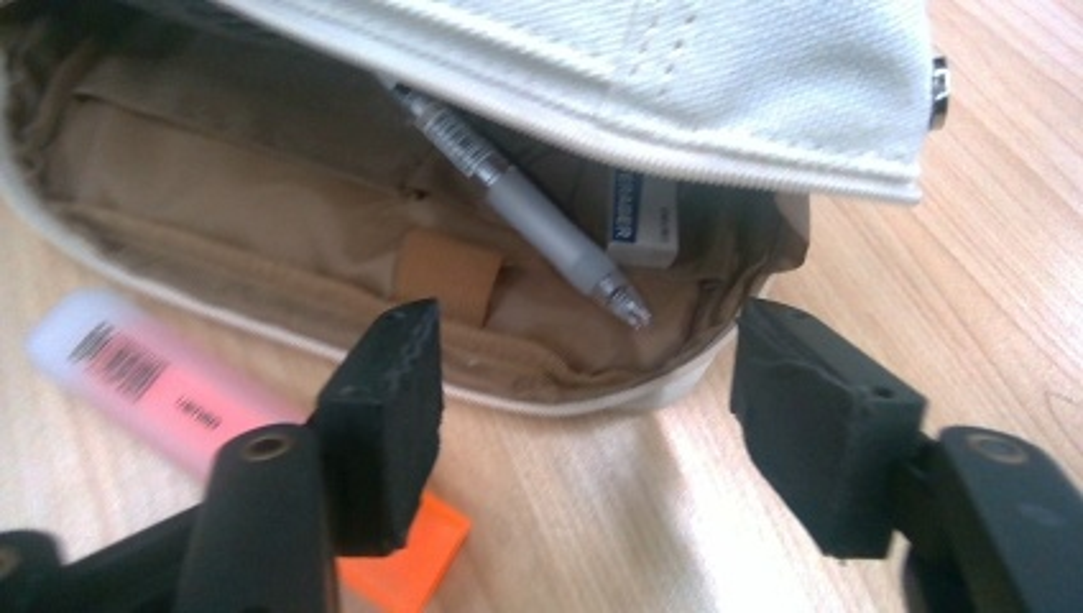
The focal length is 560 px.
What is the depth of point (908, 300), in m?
0.157
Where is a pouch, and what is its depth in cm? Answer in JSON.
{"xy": [220, 164], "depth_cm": 16.5}
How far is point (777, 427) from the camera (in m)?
0.081
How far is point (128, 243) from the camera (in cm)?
15.4
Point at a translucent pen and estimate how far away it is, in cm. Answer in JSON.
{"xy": [517, 200], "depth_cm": 14.9}
